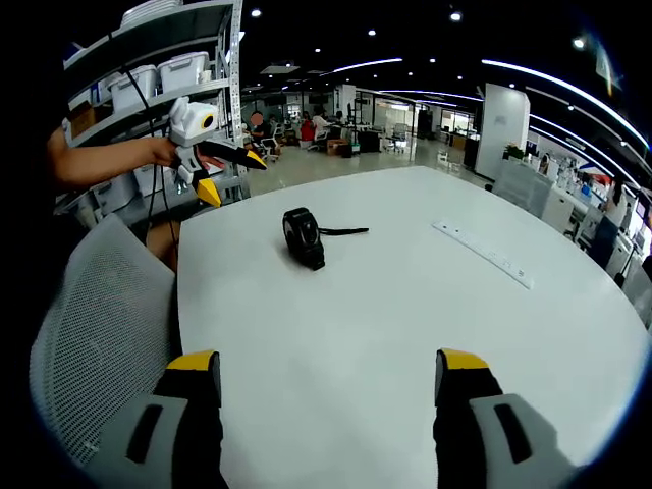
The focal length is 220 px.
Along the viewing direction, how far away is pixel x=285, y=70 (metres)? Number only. 4.161
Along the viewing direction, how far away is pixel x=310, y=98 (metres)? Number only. 5.150
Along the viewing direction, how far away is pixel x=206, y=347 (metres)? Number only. 0.237
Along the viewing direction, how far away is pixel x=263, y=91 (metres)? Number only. 4.805
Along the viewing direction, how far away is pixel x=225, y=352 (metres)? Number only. 0.235
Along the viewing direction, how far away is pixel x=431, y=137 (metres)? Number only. 5.255
